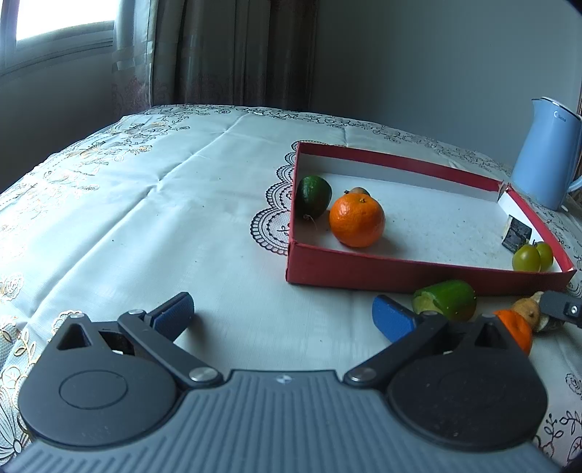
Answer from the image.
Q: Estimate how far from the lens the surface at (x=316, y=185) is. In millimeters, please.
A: 221
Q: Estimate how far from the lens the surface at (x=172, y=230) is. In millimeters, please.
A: 205
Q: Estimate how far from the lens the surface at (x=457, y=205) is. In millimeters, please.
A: 287
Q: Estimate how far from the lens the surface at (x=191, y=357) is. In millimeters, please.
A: 69
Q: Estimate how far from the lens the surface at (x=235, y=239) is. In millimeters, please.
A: 204
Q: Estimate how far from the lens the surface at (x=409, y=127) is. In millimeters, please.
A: 1051
